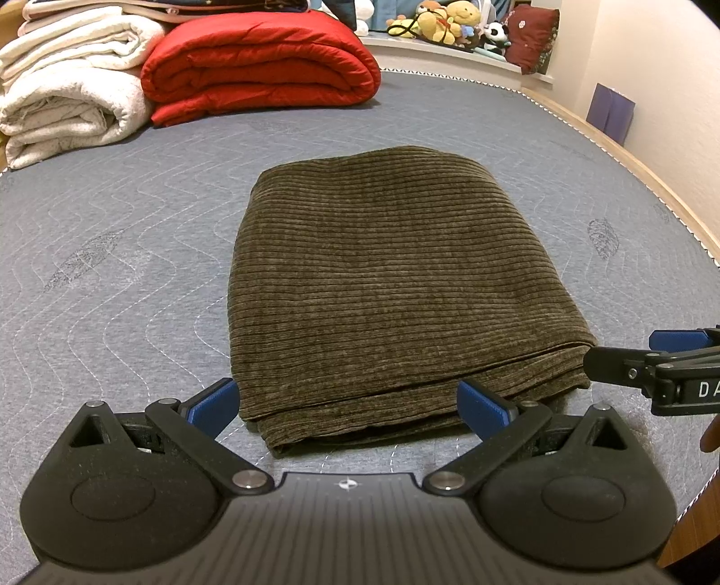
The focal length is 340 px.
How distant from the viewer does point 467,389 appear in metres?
0.124

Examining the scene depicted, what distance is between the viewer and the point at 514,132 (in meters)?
0.780

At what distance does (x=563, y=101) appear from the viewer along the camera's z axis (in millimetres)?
1260

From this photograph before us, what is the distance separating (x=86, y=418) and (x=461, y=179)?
34.5 cm

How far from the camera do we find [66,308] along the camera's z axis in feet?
0.949

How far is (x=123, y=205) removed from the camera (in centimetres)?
42.7

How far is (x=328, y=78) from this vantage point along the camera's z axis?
2.213 feet

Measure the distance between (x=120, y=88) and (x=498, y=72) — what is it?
149.1cm

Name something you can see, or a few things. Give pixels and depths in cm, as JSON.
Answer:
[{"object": "grey quilted mattress", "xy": [112, 270], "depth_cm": 33.4}, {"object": "olive-brown corduroy pants", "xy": [396, 279], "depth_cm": 27.0}, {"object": "folded red duvet", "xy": [261, 67], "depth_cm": 61.7}]

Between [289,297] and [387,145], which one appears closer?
[289,297]

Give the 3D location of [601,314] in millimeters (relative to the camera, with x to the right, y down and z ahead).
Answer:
(321, 18, 348)

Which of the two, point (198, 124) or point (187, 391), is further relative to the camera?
point (198, 124)

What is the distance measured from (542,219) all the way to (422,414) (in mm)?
434

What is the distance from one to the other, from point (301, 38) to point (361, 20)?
2.385 ft

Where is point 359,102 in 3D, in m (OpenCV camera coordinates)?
(0.014, -0.505, 0.752)

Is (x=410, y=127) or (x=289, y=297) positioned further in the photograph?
(x=410, y=127)

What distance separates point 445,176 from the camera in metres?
0.315

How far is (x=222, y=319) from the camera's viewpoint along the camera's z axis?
0.306 meters
